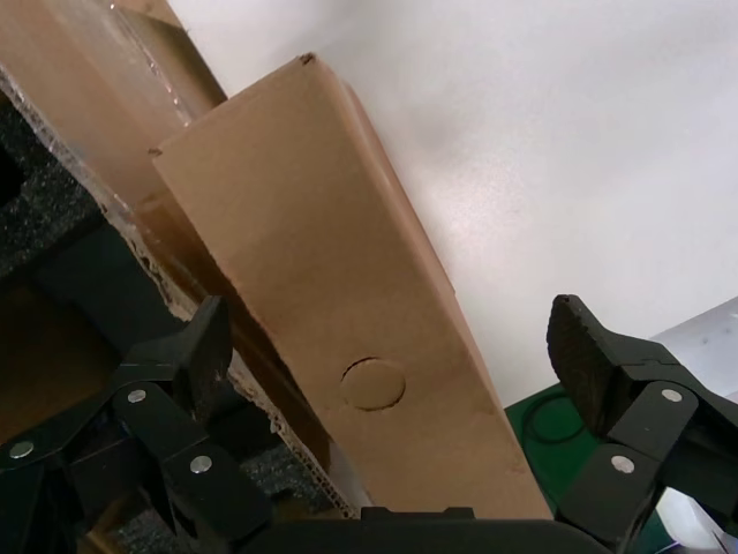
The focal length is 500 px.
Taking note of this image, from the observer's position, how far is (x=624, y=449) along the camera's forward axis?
0.293 feet

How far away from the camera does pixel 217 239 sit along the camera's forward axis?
0.137 m

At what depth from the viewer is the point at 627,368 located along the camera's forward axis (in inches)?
4.65

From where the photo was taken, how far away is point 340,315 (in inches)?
5.75

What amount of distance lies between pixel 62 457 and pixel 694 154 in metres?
0.336

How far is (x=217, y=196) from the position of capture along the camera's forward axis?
0.436ft

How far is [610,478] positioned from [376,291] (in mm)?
77

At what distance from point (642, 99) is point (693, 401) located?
23.2 centimetres

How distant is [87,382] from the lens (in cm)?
40.4

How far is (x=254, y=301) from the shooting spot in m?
0.144

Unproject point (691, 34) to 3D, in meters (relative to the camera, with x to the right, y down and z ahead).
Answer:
(0.169, -0.127, 0.269)

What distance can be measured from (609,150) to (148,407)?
11.17 inches

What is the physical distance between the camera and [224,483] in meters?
0.082

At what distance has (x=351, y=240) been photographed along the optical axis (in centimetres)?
13.8

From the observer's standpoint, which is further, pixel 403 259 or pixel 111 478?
pixel 403 259

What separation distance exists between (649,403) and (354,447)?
0.091 meters

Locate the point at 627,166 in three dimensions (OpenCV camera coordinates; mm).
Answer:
(150, -64, 297)

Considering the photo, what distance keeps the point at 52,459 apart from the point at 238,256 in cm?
6.7

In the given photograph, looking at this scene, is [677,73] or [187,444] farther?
[677,73]

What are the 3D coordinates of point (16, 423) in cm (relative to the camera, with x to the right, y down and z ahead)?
(-25.9, 10.7, 35.4)

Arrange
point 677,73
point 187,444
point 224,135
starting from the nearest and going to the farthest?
point 187,444
point 224,135
point 677,73

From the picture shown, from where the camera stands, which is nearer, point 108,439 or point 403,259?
point 108,439

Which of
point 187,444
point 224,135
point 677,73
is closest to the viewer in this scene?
point 187,444
